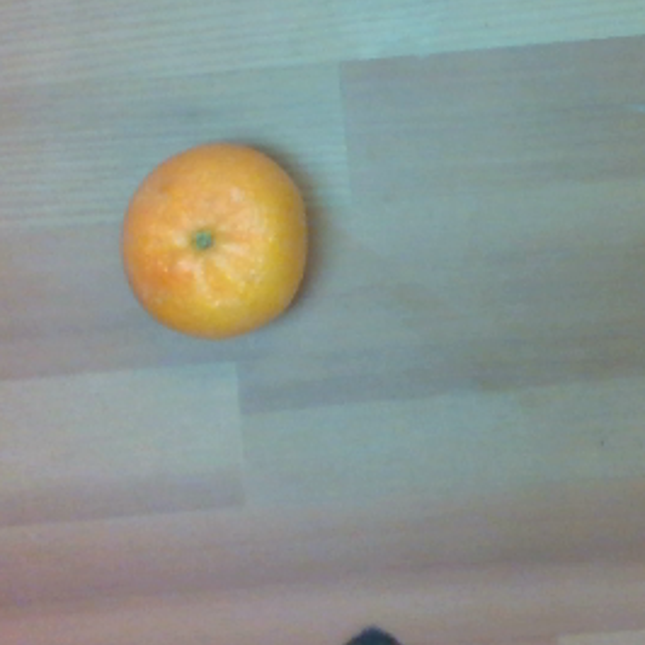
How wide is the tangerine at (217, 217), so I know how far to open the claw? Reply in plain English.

Looks like 2.0 inches.

